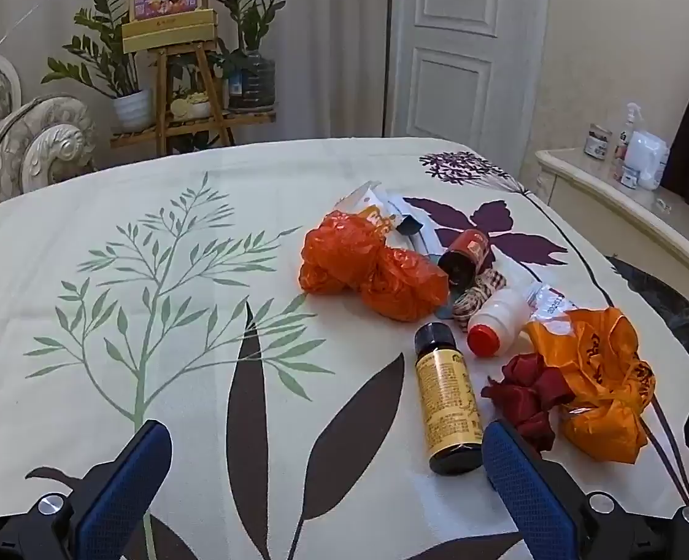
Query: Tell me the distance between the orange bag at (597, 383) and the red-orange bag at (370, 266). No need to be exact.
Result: 13 cm
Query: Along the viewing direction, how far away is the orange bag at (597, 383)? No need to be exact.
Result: 14 cm
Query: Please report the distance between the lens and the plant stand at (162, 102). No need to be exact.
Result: 101 cm
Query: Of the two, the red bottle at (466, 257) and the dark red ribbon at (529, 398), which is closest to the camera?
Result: The dark red ribbon
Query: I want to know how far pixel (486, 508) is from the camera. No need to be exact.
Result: 12 cm
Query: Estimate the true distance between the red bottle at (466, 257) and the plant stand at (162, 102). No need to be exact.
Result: 117 cm
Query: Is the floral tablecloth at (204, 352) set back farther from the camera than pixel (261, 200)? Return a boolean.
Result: False
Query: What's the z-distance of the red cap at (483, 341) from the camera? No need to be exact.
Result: 18 cm
